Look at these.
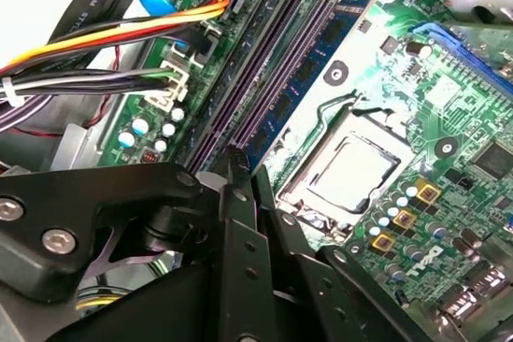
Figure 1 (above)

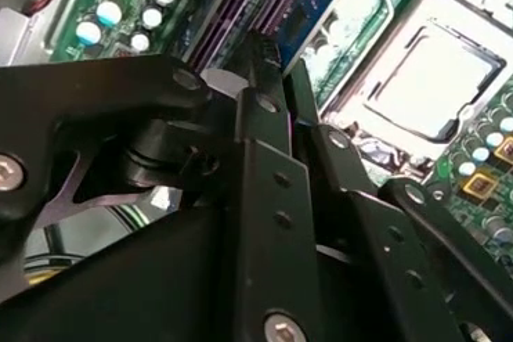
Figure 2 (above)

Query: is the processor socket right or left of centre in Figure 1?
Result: right
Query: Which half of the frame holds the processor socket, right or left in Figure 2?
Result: right
